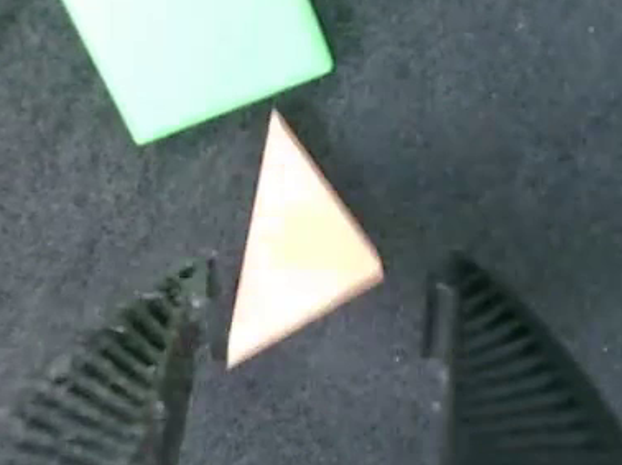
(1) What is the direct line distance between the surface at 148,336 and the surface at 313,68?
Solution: about 49 mm
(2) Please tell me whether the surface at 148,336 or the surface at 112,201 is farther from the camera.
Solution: the surface at 112,201
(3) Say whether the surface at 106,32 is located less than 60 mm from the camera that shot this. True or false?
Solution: false
